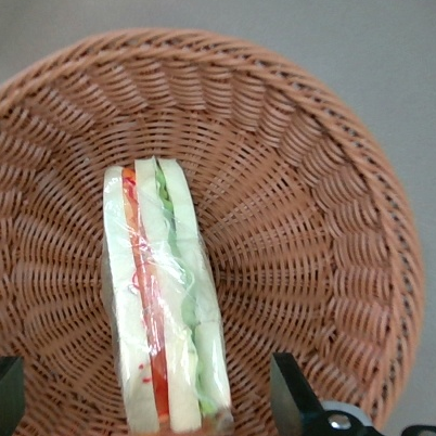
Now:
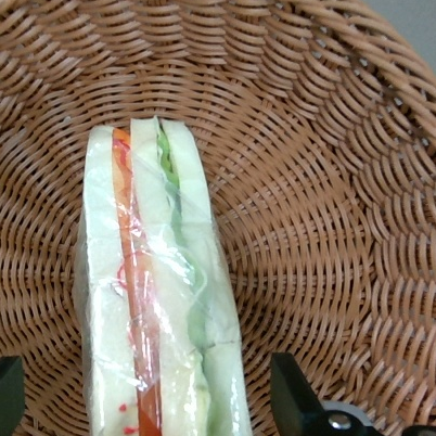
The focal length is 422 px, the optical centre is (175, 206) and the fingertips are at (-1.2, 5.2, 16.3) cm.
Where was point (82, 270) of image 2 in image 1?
[107, 277]
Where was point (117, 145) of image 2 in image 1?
[126, 183]
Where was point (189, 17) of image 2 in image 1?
[173, 80]
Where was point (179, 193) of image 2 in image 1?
[173, 217]
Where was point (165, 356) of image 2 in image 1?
[167, 332]
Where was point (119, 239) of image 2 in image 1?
[132, 254]
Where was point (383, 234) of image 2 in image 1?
[337, 233]
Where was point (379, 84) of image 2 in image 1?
[316, 124]
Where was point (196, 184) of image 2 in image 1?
[186, 209]
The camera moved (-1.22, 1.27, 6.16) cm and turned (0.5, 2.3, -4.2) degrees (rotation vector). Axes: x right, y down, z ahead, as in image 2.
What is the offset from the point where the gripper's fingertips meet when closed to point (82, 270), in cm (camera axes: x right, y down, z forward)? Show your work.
In image 1: (107, 277)
Lens distortion: small
Corrected for the turn = (107, 277) rotated by (-0.5, -2.3, 4.2) degrees = (84, 275)
Disparity in y = 275 - 270 = 5 px, too small to triangulate
Depth by eye: about 16.2 cm
Right of the camera = (x - centre x) * depth / focal length = (82 - 175) * 16.2 / 422 = -3.6 cm
Down from the camera = (y - centre y) * depth / focal length = (270 - 206) * 16.2 / 422 = 2.5 cm
Offset = (right, down, depth) - fingertips = (-3.6, 2.5, 16.2) - (-1.2, 5.2, 16.3) = (-2.4, -2.7, -0.1) cm
Would the fingertips close on that exact spot? no
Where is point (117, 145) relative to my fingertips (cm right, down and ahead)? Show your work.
In image 1: (126, 183)
Lens distortion: small
Corrected for the turn = (126, 183) rotated by (-0.5, -2.3, 4.2) degrees = (110, 182)
Disparity in y = 182 - 145 = 37 px
Pixels from centre = 182 - 206 = -24 px
Depth = (focal length * move down - pixels from centre * move ahead) / disparity = (422 * 1.27 - (-24) * 6.16) / 37 = (535.94 - (-147.84)) / 37 = 683.78 / 37 = 18.5 cm
Right of the camera = (x - centre x) * depth / focal length = (117 - 175) * 18.5 / 422 = -2.5 cm
Down from the camera = (y - centre y) * depth / focal length = (145 - 206) * 18.5 / 422 = -2.7 cm
Offset = (right, down, depth) - fingertips = (-2.5, -2.7, 18.5) - (-1.2, 5.2, 16.3) = (-1.3, -7.9, 2.2) cm
Would the fingertips close on that exact spot? no
